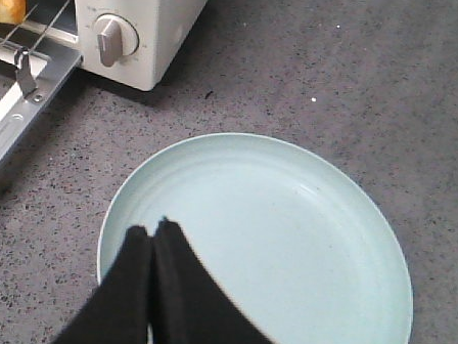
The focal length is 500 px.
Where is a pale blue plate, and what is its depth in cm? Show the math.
Pixel: (298, 245)
Opposite edges: (126, 182), (412, 307)
Size in the image = sqrt((412 - 126)^2 + (307 - 182)^2) = 312 px
Actual size: about 19.5 cm
Depth = focal length * actual size / size in the image = 500 * 19.5 / 312 = 31.2 cm
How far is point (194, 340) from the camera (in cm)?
7.0
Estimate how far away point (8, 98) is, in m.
0.38
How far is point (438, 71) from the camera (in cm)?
47.8
